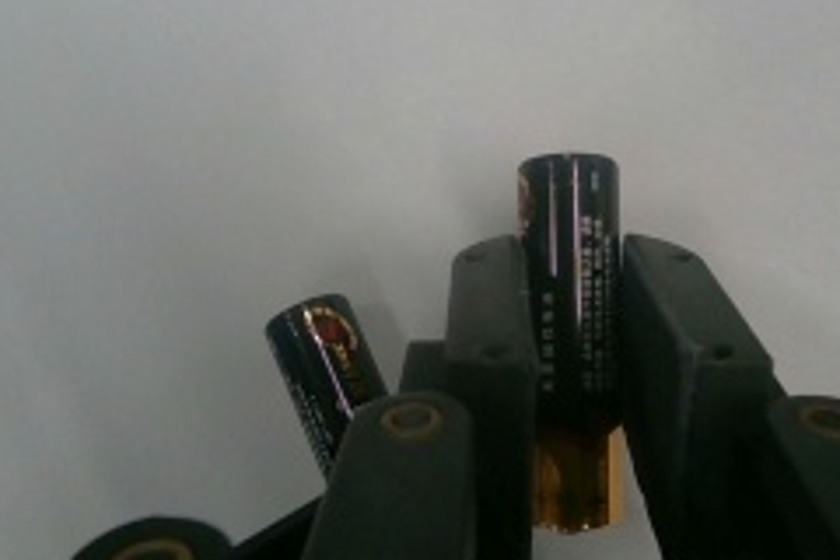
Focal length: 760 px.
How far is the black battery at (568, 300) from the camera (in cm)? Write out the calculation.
Physical span ≈ 4.7 cm
Edges: (568, 155), (568, 530)
Span in pixels = 530 - 155 = 375 px
Distance from the camera = focal length * physical span / span in pixels = 760 * 4.7 / 375 = 9.5 cm
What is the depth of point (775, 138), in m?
0.13
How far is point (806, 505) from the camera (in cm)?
6.1
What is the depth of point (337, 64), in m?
0.14
